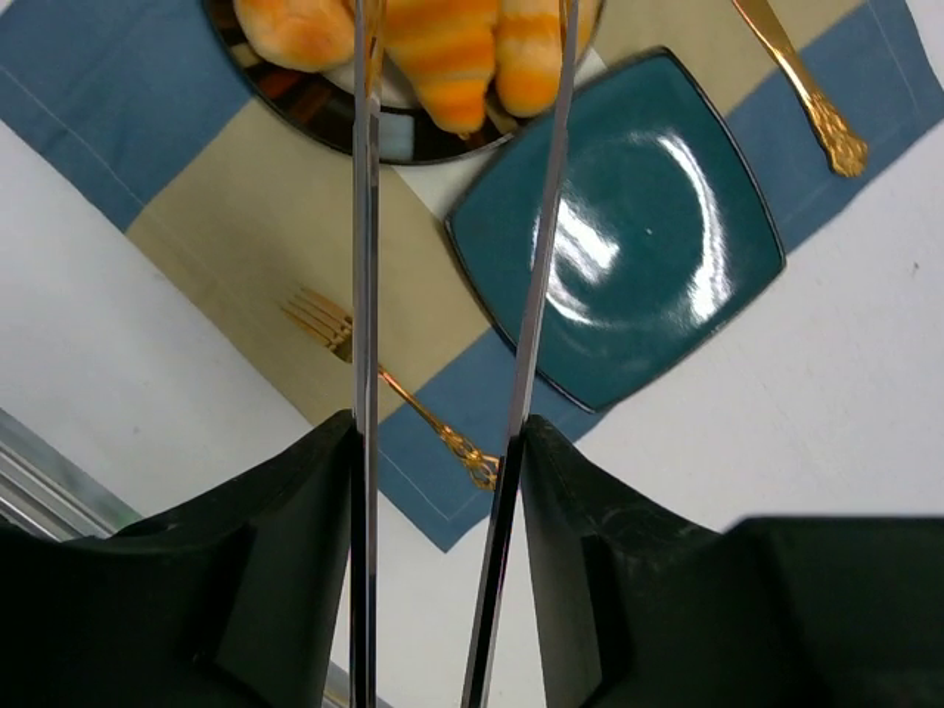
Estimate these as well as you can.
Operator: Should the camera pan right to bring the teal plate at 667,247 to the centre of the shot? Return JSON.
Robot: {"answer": "yes"}
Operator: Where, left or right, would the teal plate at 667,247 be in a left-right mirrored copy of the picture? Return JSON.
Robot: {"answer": "left"}
